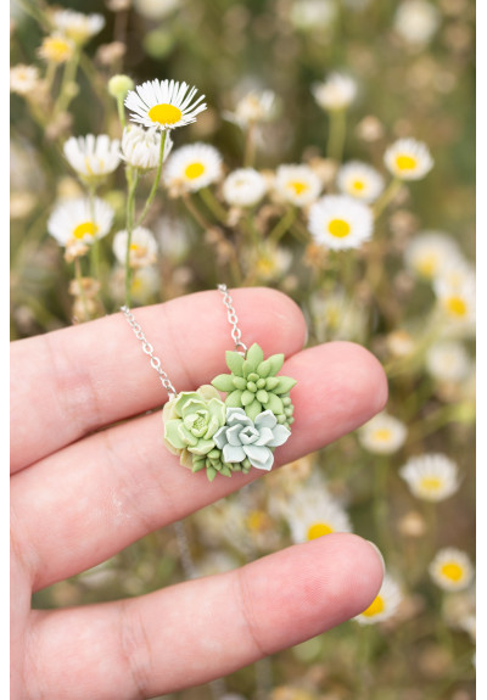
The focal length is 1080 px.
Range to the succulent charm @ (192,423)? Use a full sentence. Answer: Along the camera's viewing axis, the succulent charm @ (192,423) is 0.174 meters out.
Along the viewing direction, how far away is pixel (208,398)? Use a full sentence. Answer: Along the camera's viewing axis, pixel (208,398) is 0.179 meters out.
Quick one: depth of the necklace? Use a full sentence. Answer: From where the picture was taken, the necklace is about 0.176 meters away.
